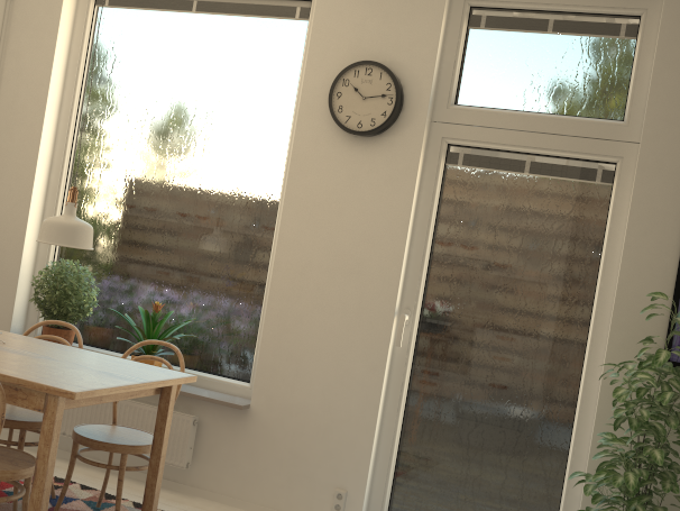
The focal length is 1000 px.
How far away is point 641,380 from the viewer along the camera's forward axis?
4.09m

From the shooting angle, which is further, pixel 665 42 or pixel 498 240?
pixel 498 240

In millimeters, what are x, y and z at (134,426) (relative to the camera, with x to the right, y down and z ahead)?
(-1080, 895, 5172)

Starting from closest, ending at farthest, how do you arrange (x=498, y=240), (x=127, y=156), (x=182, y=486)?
(x=498, y=240) → (x=182, y=486) → (x=127, y=156)

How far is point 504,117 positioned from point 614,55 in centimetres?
56

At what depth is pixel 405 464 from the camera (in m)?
4.90

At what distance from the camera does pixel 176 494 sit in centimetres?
510

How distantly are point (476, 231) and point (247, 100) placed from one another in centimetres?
145

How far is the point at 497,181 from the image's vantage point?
15.8 feet

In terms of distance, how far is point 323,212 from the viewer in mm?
4979

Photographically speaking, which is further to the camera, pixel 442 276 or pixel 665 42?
pixel 442 276

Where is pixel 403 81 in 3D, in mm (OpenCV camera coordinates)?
(307, -849, 4874)

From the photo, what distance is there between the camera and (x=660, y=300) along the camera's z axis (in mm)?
4435

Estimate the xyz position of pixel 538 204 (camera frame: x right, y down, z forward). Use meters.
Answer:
(0.93, -0.24, 4.75)

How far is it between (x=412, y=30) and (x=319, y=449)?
2.10 metres

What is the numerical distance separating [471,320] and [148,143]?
2077 millimetres

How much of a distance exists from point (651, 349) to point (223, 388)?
2.16 meters

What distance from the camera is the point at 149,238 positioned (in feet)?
18.1

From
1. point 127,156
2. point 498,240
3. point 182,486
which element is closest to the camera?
point 498,240

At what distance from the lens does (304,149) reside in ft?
16.5

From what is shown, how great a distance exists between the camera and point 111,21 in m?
5.66

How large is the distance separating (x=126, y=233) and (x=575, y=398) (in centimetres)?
258
